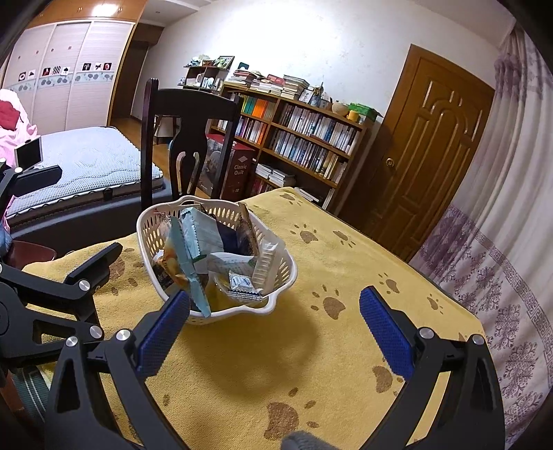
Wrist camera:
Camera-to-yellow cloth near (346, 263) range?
Along the camera's viewing axis, the yellow cloth near (346, 263) is 41.8 cm out.
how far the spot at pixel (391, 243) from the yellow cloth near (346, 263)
The yellow cloth near (346, 263) lies at a distance from the spot at pixel (391, 243) of about 151.5 cm.
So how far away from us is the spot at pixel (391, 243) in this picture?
The estimated depth of the spot at pixel (391, 243) from the camera is 165.8 cm.
